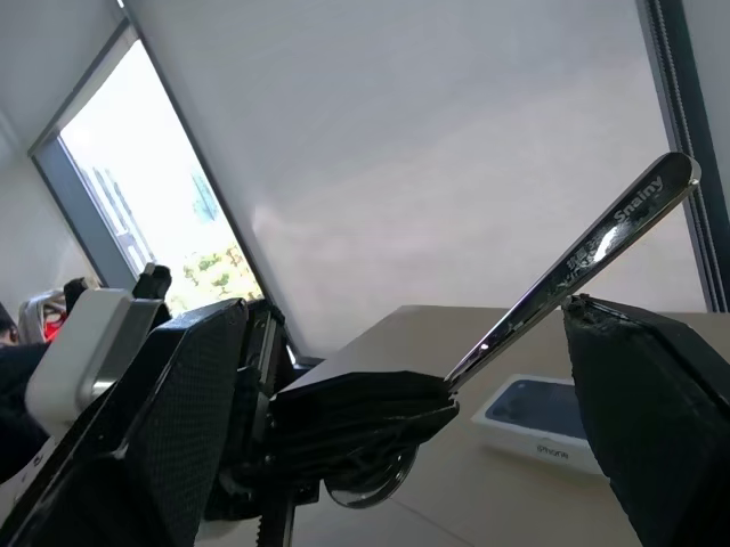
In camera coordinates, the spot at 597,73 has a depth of 714 millimeters.
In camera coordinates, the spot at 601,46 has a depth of 696 millimeters.
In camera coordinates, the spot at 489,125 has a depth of 862 millimeters.
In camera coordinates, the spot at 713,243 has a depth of 627 millimeters.
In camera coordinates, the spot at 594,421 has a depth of 87 millimeters.
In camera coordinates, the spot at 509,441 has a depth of 442 millimeters.
